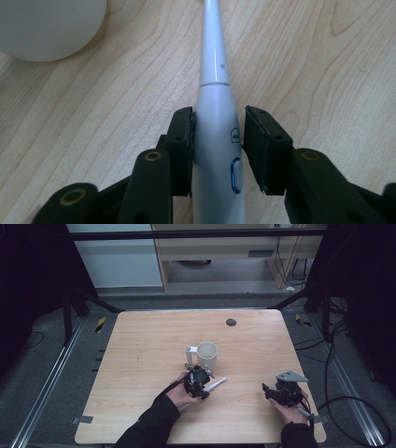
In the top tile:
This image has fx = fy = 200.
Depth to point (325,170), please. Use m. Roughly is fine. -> 0.06 meters.
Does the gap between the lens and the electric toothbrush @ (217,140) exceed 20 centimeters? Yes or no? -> No.
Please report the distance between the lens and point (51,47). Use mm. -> 100 millimeters.
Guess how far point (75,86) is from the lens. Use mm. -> 115 millimeters.
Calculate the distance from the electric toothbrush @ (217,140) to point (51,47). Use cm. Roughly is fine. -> 9 centimeters.
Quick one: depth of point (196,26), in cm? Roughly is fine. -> 12 centimeters.
